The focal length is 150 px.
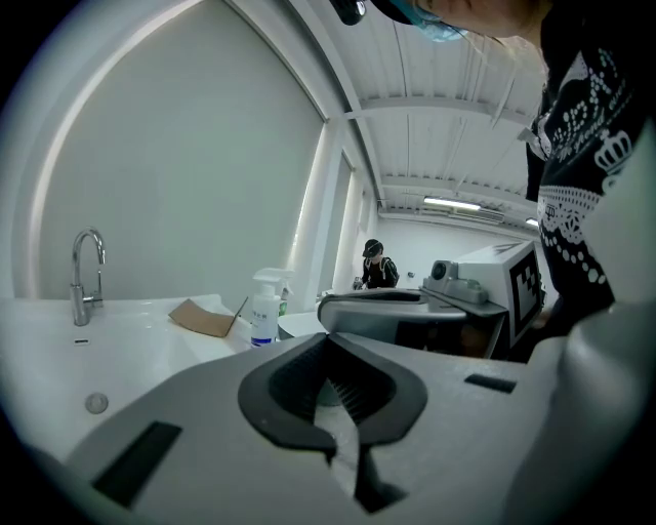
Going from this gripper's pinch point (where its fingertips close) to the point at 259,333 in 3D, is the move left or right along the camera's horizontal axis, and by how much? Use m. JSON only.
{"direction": "left", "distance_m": 0.159}

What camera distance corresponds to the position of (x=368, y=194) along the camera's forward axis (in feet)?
9.641

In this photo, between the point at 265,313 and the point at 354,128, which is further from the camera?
the point at 354,128

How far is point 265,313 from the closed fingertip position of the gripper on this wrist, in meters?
0.250

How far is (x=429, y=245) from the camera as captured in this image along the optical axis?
3.409 meters

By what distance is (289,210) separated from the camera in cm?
124.2

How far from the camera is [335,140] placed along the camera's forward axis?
132.2 centimetres

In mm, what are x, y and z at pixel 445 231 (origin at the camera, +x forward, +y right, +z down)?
(3270, 2924, -714)

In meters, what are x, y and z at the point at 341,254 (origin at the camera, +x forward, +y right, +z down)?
(2.366, 0.214, -0.078)

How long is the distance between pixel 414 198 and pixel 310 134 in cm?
287.9

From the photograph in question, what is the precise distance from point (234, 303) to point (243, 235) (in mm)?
440

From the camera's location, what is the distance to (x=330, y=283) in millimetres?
2248

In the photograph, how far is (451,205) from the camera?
98.78 inches

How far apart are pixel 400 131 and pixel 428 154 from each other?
0.646 metres

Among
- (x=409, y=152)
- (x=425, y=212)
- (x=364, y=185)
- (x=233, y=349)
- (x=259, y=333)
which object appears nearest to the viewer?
(x=259, y=333)

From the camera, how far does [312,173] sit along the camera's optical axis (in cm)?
139.1

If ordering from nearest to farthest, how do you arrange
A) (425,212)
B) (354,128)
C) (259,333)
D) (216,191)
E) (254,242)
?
(259,333) → (216,191) → (254,242) → (354,128) → (425,212)

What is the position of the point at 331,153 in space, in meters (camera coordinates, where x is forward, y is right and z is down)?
(1.323, 0.035, -1.036)

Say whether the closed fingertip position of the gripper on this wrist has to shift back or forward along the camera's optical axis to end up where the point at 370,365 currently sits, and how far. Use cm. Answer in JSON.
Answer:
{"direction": "back", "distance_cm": 4.6}

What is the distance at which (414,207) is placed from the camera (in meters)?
3.445

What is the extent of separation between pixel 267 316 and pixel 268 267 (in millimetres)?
892

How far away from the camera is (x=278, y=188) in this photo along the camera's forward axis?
1069 millimetres

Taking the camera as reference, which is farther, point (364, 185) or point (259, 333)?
point (364, 185)

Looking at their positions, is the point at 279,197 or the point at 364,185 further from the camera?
the point at 364,185

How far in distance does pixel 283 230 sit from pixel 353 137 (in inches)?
59.42

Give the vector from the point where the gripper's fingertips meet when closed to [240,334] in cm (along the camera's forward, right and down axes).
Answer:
(30.7, -28.2, 18.2)

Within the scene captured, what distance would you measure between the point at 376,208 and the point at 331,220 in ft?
7.025
